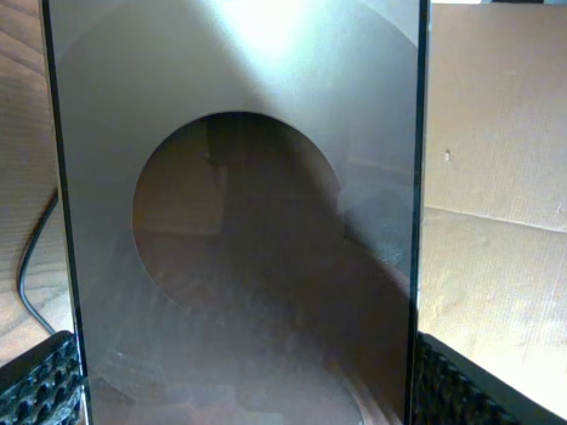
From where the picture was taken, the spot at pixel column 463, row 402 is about eight centimetres away.
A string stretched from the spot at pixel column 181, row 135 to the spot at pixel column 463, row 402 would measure eight centimetres.
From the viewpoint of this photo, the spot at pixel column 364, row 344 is nine centimetres away.
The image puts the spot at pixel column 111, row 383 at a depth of nine centimetres.
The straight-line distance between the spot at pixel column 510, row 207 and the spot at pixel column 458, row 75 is twenty-seven centimetres.
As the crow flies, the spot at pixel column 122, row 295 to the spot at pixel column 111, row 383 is two centimetres.
